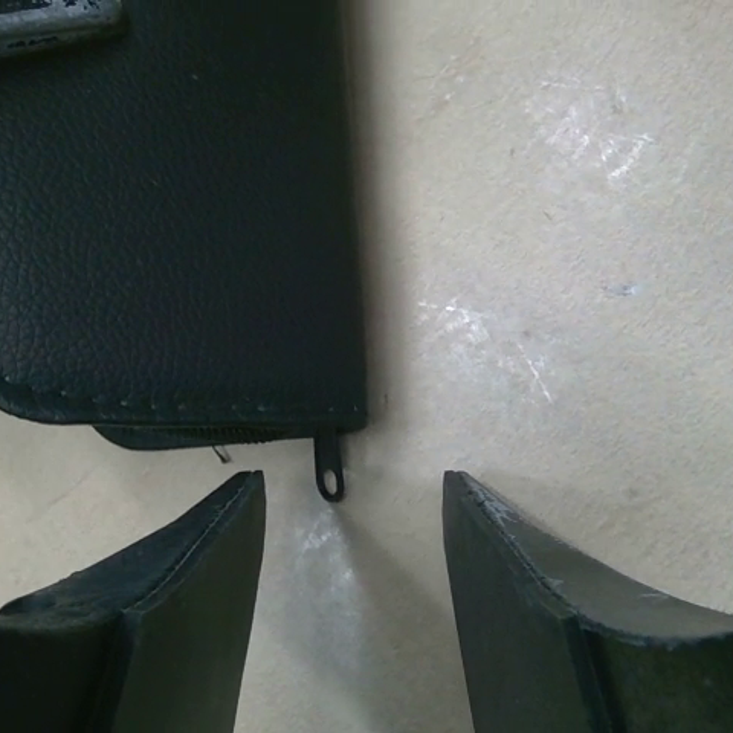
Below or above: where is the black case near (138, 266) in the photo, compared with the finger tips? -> above
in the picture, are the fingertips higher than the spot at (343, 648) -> yes
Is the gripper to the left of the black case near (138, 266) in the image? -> no
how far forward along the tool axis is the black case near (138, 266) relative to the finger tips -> approx. 2.4 cm
